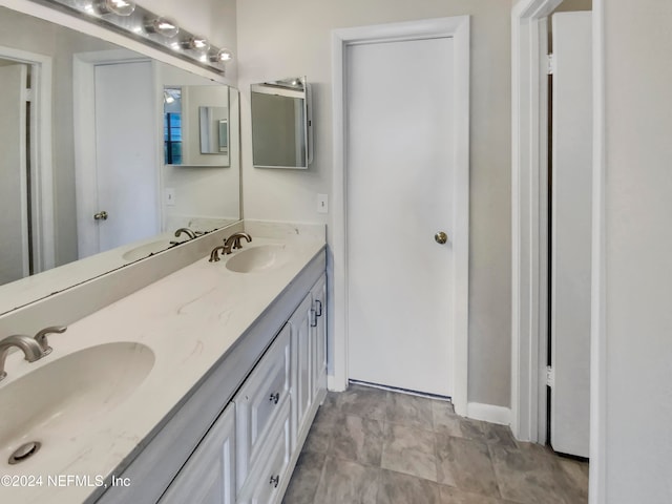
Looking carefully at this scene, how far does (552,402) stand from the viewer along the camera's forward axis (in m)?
1.68

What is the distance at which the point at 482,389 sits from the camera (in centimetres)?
191

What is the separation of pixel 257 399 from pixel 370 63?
1753mm

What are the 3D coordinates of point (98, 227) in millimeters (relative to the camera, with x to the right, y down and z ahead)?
(-813, -84, 1214)

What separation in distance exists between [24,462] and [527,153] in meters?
1.89

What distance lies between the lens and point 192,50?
1.71 metres

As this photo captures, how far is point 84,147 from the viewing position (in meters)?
1.15

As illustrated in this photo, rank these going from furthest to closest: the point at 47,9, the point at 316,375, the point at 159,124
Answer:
the point at 316,375, the point at 159,124, the point at 47,9

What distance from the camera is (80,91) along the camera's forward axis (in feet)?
3.68

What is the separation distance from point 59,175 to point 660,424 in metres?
1.63

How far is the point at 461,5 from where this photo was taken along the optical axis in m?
1.72

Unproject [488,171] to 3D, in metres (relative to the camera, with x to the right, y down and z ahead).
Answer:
(0.76, -0.40, 1.77)

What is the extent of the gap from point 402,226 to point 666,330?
1375 millimetres

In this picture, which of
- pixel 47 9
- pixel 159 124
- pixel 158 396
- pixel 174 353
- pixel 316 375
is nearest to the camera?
pixel 158 396

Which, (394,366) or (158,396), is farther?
(394,366)

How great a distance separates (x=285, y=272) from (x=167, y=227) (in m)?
0.58

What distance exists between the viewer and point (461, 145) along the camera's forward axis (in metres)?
1.77

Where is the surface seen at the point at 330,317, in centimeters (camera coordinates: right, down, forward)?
(-3, 39, 211)

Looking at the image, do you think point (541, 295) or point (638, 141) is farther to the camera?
point (541, 295)

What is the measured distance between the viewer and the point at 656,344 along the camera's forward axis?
704 millimetres

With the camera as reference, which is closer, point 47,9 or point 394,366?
point 47,9

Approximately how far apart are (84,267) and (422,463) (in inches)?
62.4

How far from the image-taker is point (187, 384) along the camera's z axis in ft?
2.42
